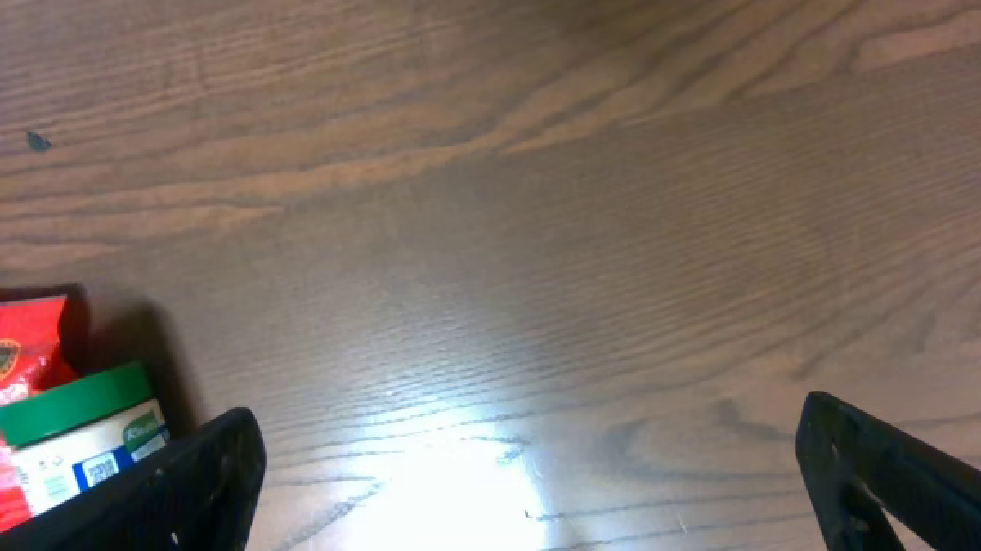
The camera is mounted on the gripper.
How far does the camera sit from the red snack packet located at <35, 368>? (in cm) 30.5 cm.
Does aligning the hand with the red snack packet located at <35, 368> involve moving right? Write 1 for yes and 0 for no. 0
Need to align with the barcode located at <100, 463>: what's my horizontal and vertical correction? (in cm) Left by 22.0 cm; down by 14.3 cm.
Is the barcode located at <100, 463> beyond where the jaws end up after a 10 cm advance along their pointing direction? Write 1 for yes and 0 for no. 1
